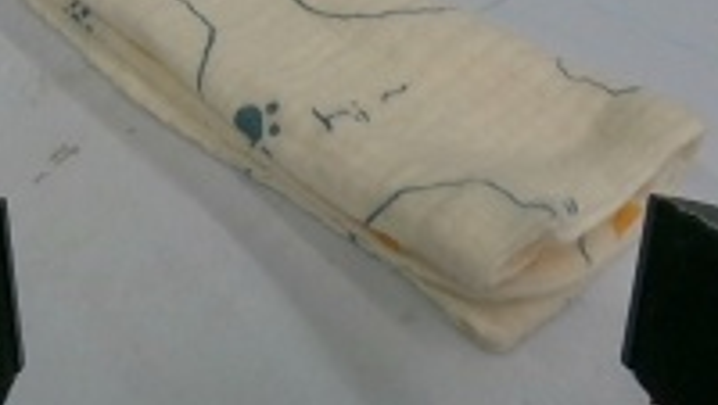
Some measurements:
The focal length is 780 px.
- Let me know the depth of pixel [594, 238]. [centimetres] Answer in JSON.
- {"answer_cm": 17.2}
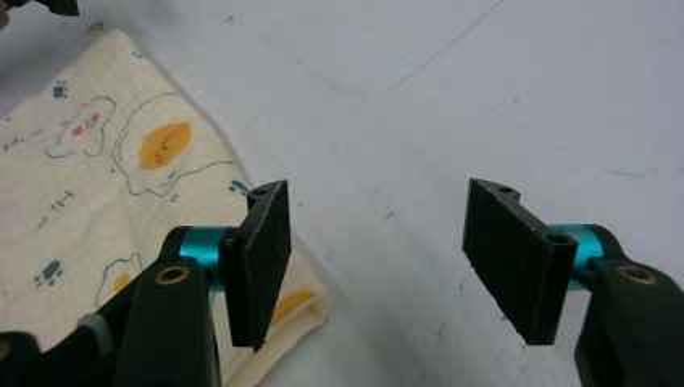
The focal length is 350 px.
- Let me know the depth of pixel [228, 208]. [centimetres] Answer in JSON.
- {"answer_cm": 15.6}
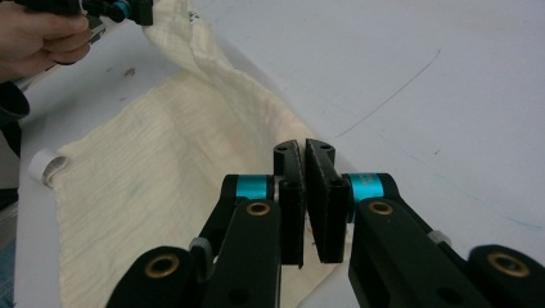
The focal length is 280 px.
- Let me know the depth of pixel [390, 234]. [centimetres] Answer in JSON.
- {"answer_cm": 6.0}
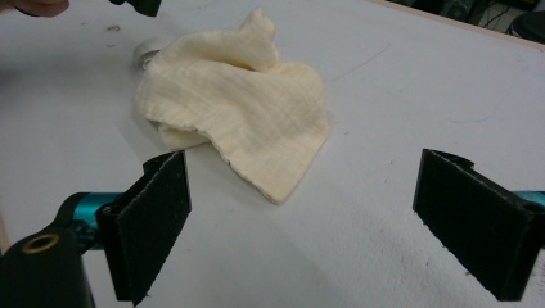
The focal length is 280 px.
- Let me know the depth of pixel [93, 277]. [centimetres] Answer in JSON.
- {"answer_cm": 15.1}
